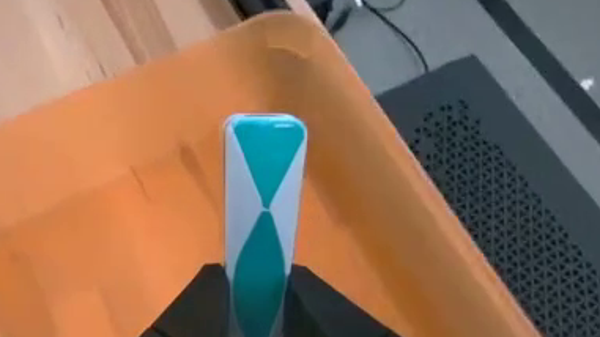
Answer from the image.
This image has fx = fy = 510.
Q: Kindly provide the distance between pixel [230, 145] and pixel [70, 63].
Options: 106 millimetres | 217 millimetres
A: 217 millimetres
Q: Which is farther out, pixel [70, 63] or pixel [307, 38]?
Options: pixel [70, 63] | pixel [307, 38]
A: pixel [70, 63]
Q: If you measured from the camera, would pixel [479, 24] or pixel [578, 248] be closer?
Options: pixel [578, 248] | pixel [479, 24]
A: pixel [578, 248]
